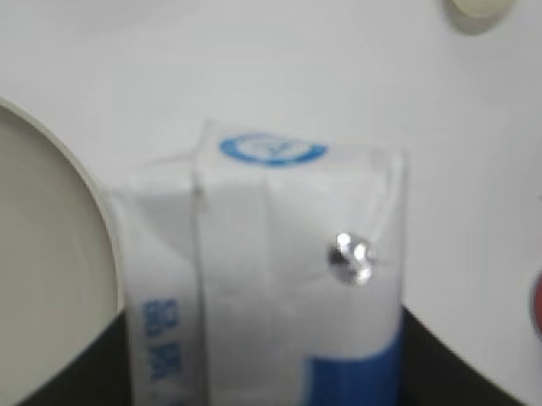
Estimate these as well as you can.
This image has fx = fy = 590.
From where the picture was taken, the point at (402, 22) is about 328 millimeters away.
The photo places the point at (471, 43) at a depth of 330 millimeters.
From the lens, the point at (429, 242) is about 321 millimeters away.
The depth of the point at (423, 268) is 320 millimeters.
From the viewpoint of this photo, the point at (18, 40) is 317 millimeters away.
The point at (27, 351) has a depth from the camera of 291 millimeters.
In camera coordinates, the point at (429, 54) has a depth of 328 millimeters.
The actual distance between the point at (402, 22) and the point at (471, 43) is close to 40 millimeters.
